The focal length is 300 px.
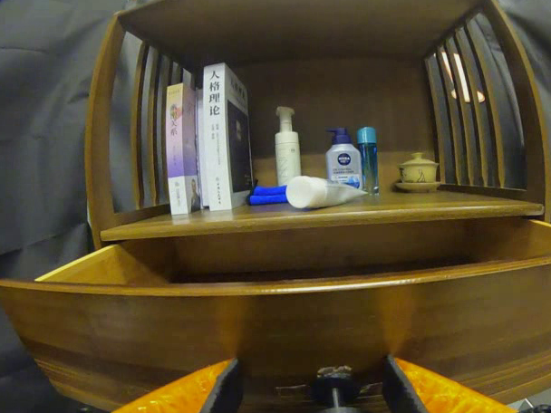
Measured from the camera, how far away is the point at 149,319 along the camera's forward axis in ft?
0.44

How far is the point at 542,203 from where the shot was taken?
0.23 m

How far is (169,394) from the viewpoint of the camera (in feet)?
0.31

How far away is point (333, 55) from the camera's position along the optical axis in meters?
0.57

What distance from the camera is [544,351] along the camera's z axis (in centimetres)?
10.9

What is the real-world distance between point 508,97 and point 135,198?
4.122 feet

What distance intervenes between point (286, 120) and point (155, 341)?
1.546ft

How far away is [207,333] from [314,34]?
1.904ft

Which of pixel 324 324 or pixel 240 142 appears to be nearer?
pixel 324 324

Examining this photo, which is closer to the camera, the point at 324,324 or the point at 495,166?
the point at 324,324

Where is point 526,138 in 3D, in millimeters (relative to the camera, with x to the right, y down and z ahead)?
(291, -111, 252)

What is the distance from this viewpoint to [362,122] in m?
0.59

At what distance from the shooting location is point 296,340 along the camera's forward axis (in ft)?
0.41

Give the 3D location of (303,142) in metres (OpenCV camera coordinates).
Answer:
(0.054, -0.154, 0.606)

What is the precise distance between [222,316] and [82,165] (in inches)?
34.22

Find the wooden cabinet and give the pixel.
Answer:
(318,8)

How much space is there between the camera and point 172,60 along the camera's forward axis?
1.632ft

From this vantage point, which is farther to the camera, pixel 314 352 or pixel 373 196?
pixel 373 196
